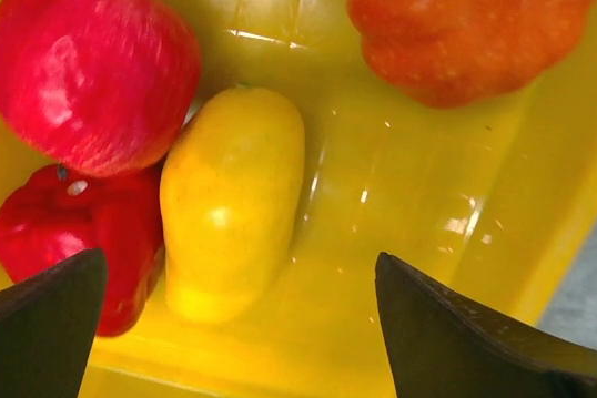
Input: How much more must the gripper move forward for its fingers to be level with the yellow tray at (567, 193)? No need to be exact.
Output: Estimated 0.03 m.
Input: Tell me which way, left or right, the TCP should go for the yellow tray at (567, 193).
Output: For the yellow tray at (567, 193), it's right.
